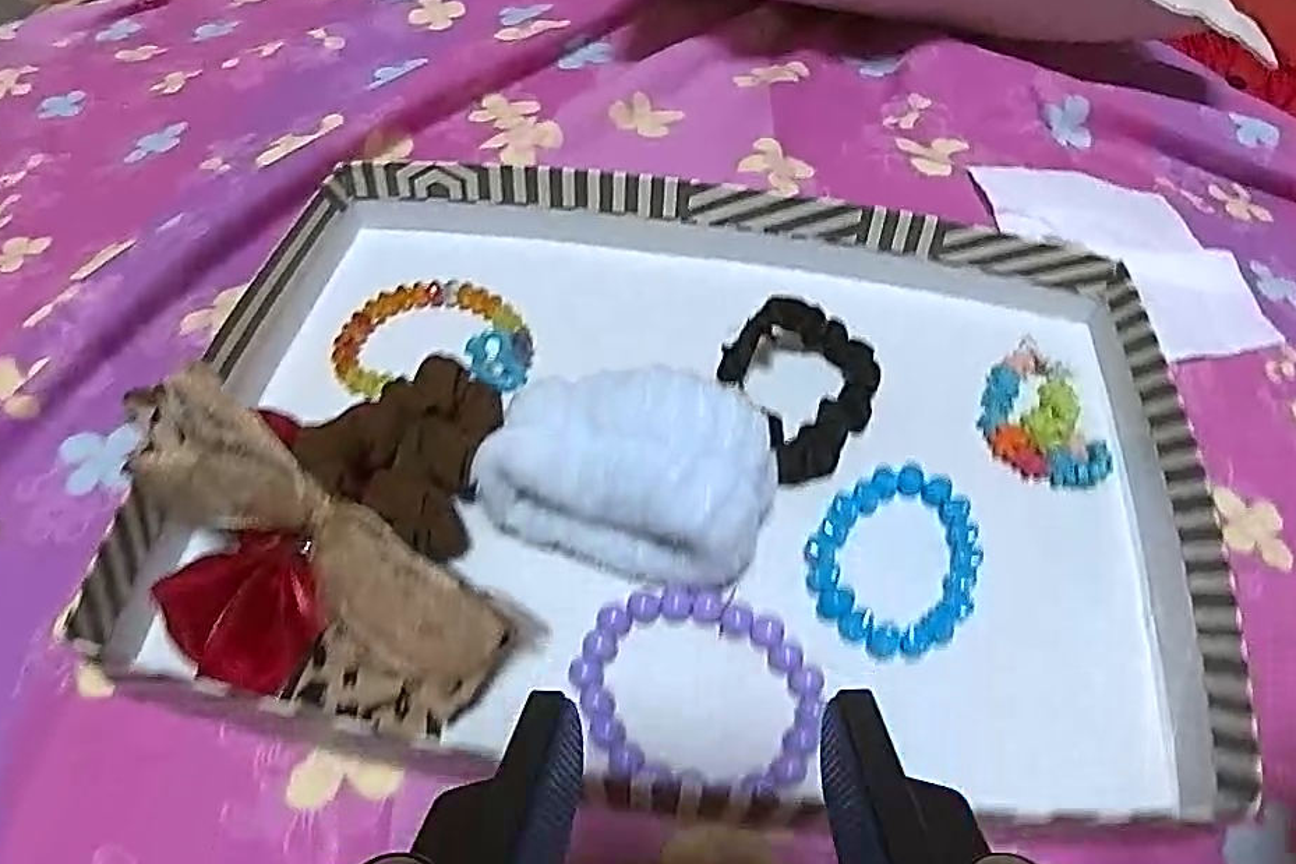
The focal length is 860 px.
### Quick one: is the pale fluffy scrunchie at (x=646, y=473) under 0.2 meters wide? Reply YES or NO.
YES

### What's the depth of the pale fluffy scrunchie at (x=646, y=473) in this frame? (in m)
about 0.234 meters

